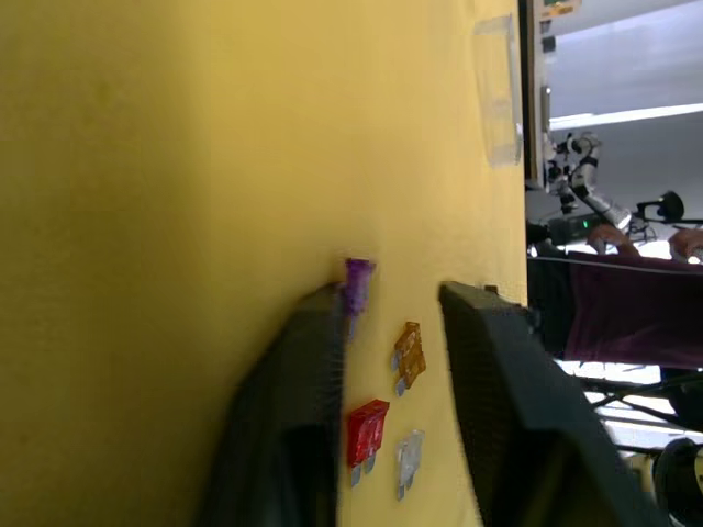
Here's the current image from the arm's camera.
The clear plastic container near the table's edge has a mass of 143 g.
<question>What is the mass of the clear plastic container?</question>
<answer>143 g</answer>
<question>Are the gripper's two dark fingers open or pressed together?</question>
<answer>Open, with a gap between</answer>
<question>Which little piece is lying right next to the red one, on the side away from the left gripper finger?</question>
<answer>A clear or whitish piece with prongs is next to the red one.</answer>
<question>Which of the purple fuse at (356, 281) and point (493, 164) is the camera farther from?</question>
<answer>point (493, 164)</answer>
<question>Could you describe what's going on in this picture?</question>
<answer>A dark two-fingered gripper reaches over a yellow surface where several small colored pieces with metal-looking prongs are lying. A clear plastic container sits farther off near the edge. The view is turned sideways, with a person in dark maroon clothing and some robotic equipment in the background.</answer>
